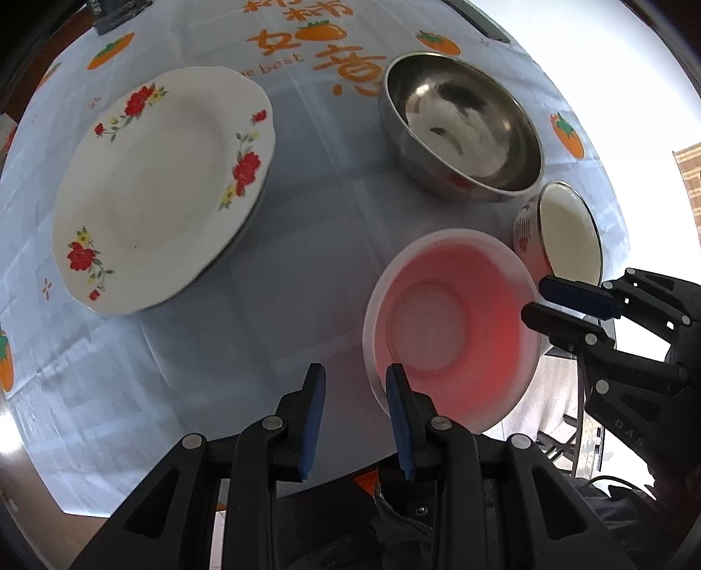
Where in the image do you see a steel bowl, and how far from the camera (in millimetres)? -> 460,127, 173 millimetres
